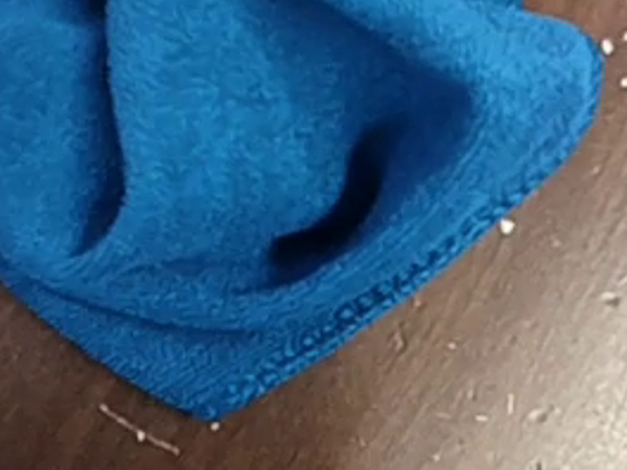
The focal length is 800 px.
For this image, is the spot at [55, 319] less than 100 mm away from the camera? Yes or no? no
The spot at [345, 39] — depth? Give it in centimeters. 14.1 cm
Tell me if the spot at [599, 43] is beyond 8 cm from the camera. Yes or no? yes
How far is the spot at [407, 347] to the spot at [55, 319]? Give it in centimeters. 7.2 cm
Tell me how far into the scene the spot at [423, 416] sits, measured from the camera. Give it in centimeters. 16.2 cm
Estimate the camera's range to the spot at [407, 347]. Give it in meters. 0.164 m
